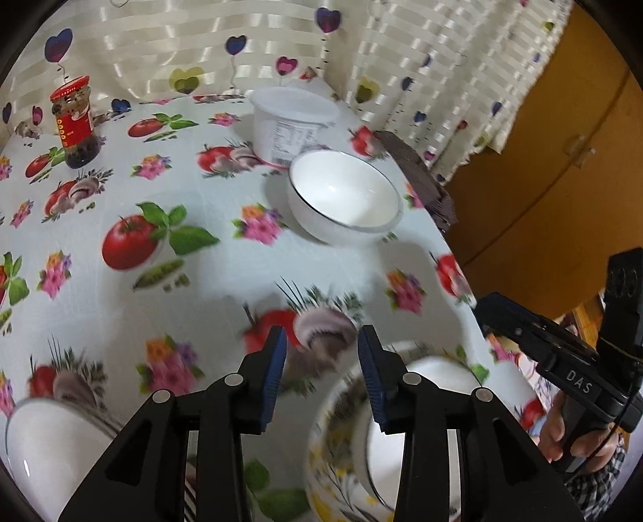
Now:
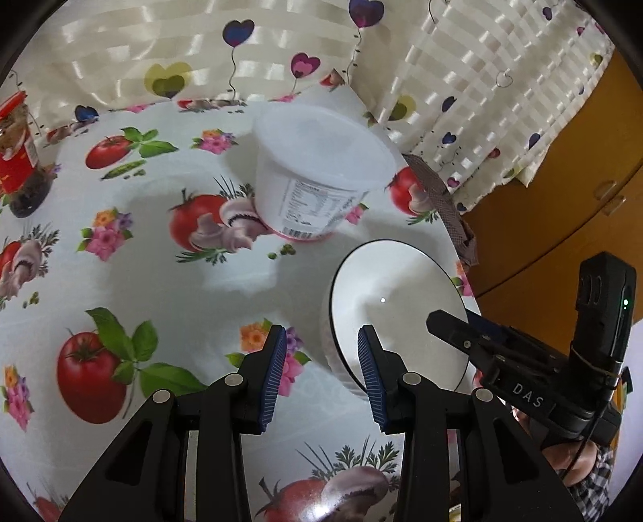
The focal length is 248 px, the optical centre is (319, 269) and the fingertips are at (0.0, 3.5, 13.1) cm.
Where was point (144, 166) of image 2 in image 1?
[175, 134]
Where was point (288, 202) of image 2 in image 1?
[273, 138]
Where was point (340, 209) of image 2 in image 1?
[305, 139]
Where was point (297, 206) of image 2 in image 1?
[279, 139]
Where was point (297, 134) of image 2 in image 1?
[276, 99]
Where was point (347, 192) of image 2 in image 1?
[307, 125]
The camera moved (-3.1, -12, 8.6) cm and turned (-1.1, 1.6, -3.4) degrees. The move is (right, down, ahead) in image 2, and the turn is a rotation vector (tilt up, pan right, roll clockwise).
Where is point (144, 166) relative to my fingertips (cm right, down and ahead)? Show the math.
Same point in image 1: (175, 134)
Lens distortion: too large to triangulate
Depth ≈ 19.8 cm
Right of the camera ≈ -18.7 cm
Down from the camera ≈ -11.0 cm
From the fingertips = (right, down, depth) - fingertips = (-18.7, -11.0, 19.8) - (0.0, 3.5, 13.1) = (-18.7, -14.5, 6.7) cm
Between the fingers? no
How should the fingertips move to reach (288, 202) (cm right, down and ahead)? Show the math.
Same point in image 1: (273, 138)
Lens distortion: too large to triangulate
Depth ≈ 17.7 cm
Right of the camera = (x - centre x) × depth / focal length = (288 - 319) × 17.7 / 248 = -2.2 cm
Down from the camera = (y - centre y) × depth / focal length = (202 - 269) × 17.7 / 248 = -4.8 cm
From the fingertips = (right, down, depth) - fingertips = (-2.2, -4.8, 17.7) - (0.0, 3.5, 13.1) = (-2.2, -8.3, 4.6) cm
Between the fingers? no
